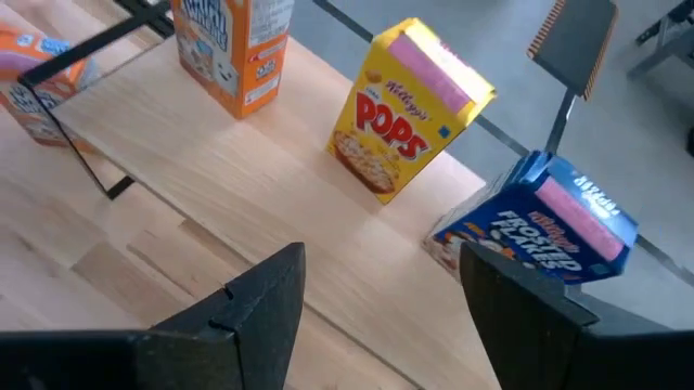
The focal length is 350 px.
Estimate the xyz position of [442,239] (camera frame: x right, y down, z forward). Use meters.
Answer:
(0.068, 0.034, 0.270)

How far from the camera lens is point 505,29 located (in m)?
2.318

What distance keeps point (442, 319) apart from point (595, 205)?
13.8cm

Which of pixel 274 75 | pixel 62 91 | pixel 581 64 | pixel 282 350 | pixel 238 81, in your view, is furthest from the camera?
pixel 581 64

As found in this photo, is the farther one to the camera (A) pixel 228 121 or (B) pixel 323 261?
(A) pixel 228 121

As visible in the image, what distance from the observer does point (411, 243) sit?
0.293 meters

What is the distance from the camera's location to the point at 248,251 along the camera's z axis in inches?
9.84

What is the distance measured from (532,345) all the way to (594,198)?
16.1 centimetres

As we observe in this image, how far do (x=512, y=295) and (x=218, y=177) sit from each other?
23.6cm

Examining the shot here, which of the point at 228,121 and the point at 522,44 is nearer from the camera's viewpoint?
the point at 228,121

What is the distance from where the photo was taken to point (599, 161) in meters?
2.043

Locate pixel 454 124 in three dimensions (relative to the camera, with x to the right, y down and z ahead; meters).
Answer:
(0.058, -0.041, 0.202)

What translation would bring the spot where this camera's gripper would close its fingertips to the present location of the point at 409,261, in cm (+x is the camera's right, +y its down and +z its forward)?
(3.4, 3.5, 17.7)

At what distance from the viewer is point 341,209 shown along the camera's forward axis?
286 millimetres

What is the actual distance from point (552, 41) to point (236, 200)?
2841mm

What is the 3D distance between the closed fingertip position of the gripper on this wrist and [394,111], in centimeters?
13.9

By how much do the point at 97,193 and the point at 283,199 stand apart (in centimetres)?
23.8

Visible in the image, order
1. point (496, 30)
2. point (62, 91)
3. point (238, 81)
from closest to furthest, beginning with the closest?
point (238, 81) → point (62, 91) → point (496, 30)

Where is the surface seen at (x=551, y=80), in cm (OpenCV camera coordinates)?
(126.2, -73.7, 223.3)

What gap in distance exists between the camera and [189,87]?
0.942 ft

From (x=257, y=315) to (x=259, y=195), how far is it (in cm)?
21.0

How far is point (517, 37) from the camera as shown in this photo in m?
2.323

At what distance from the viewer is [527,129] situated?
1.953m

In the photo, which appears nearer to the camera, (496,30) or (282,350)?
(282,350)

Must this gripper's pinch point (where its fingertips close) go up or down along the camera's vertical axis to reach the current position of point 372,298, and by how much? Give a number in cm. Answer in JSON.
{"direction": "down", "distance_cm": 5.8}

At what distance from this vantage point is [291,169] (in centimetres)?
28.7

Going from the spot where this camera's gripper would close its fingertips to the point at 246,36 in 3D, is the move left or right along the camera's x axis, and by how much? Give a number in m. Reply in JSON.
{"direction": "left", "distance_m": 0.076}
